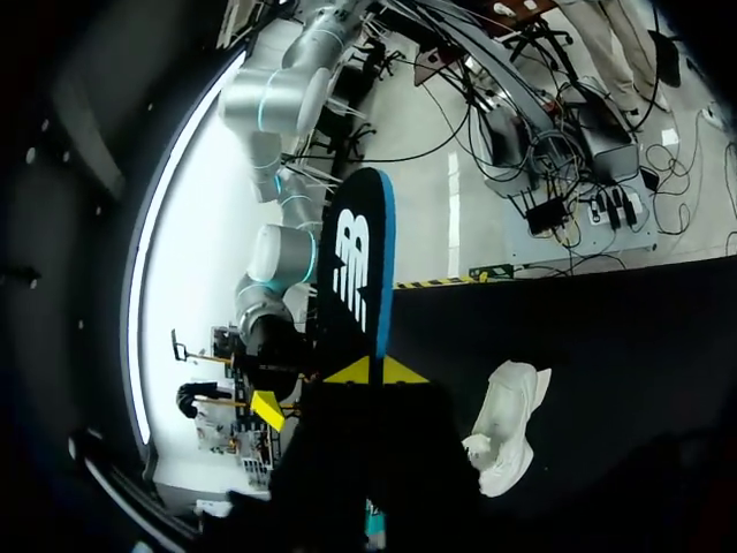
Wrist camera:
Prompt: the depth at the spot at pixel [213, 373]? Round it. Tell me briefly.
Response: 2.3 m, roughly.

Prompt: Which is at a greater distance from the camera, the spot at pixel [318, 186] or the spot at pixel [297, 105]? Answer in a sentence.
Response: I'd go with the spot at pixel [318, 186].

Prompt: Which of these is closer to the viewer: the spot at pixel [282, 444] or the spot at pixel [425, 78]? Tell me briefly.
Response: the spot at pixel [425, 78]

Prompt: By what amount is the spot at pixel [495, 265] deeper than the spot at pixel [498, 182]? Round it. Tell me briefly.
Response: Roughly 0.3 m.

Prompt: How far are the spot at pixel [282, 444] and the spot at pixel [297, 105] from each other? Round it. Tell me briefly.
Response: Just about 3.8 m.

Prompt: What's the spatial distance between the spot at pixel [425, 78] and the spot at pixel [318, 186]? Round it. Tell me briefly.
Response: ~2.5 m

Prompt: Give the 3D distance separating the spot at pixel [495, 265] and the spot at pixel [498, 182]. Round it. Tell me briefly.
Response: Around 0.5 m, point to point.

